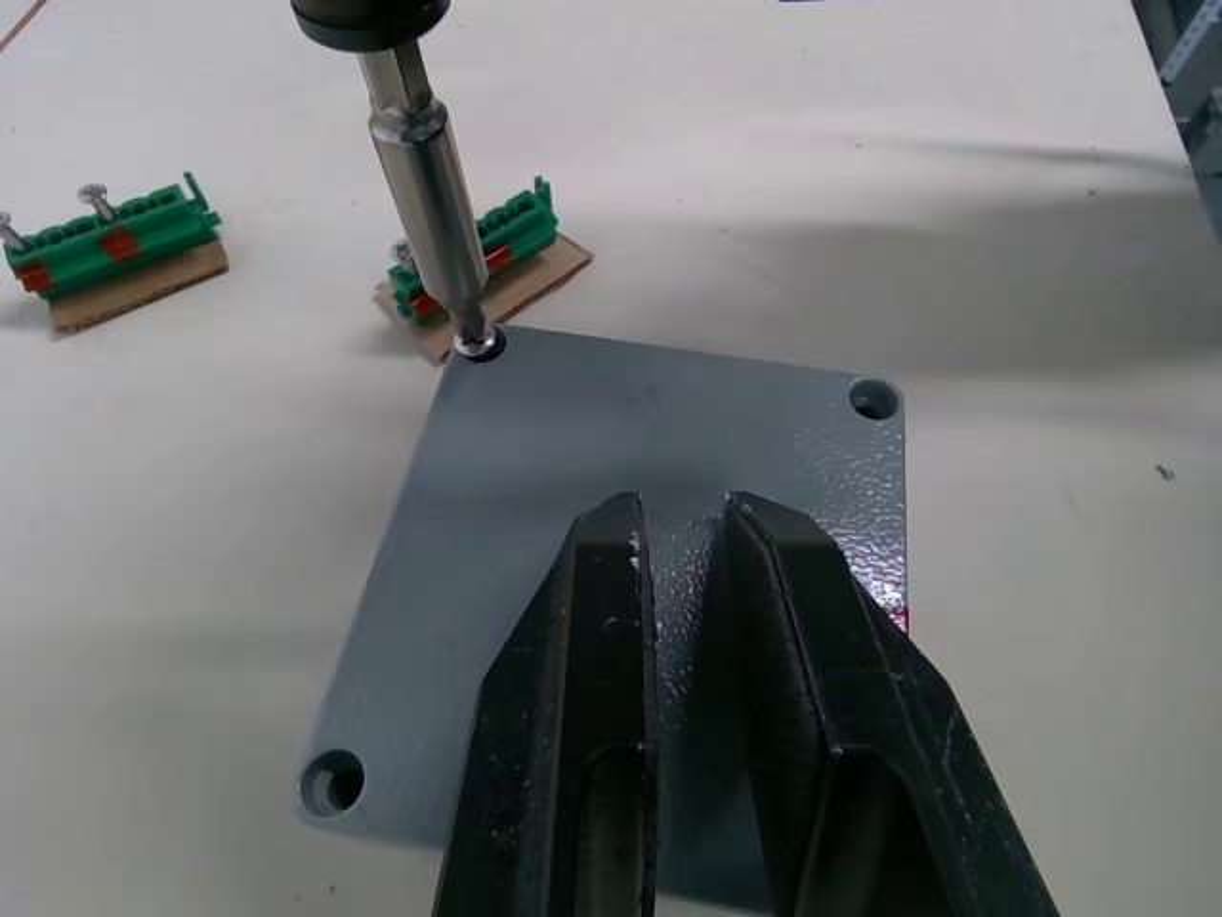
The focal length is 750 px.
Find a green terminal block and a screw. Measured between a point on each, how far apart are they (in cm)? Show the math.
Green terminal block: pixel (90, 249), depth: about 18.4 cm
Screw: pixel (90, 195), depth: about 17.8 cm
Difference in the image plane: about 1.2 cm
Depth difference = 18.4 - 17.8 = 0.6 cm
Total distance = sqrt(difference in the image plane^2 + depth difference^2) = sqrt(1.2^2 + 0.6^2) = 1.3 cm
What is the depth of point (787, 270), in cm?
20.3
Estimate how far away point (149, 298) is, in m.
0.19
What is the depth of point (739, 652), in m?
0.09
